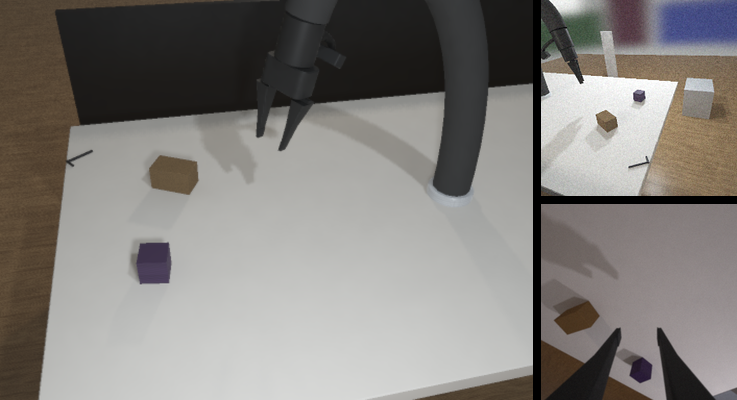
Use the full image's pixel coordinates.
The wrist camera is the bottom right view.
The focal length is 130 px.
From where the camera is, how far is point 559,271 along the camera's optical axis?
308mm

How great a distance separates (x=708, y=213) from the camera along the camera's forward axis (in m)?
0.204

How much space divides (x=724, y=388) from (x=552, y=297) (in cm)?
60.9

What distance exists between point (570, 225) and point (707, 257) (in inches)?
10.56

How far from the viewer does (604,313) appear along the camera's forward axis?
0.344 meters

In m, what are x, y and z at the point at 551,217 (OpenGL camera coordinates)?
(-0.165, 0.160, -0.254)

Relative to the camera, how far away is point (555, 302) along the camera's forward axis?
1.171 ft

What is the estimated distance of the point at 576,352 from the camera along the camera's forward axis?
17.85 inches

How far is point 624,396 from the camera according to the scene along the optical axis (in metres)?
2.030

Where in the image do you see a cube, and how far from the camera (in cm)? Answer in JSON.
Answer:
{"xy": [641, 370], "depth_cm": 36.5}

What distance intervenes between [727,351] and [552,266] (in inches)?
19.47

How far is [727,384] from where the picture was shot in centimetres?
39.4

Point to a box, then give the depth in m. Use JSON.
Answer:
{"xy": [577, 318], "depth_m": 0.301}

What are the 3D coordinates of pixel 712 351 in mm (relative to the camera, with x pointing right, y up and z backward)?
(207, -139, -338)

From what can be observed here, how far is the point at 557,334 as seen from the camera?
1.383 ft
